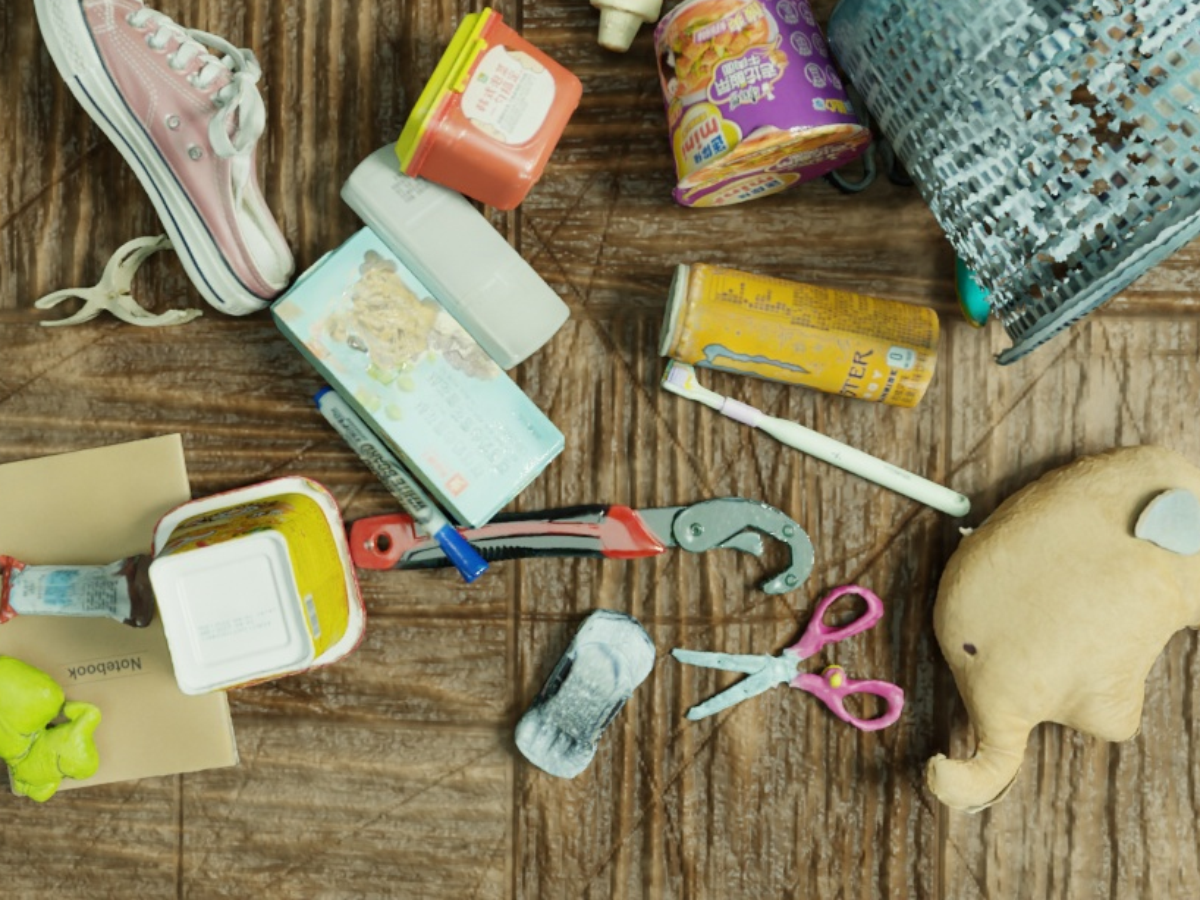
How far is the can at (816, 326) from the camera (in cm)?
76.0
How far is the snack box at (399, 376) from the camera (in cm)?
78.2
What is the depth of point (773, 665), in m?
0.779
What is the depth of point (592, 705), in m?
0.777
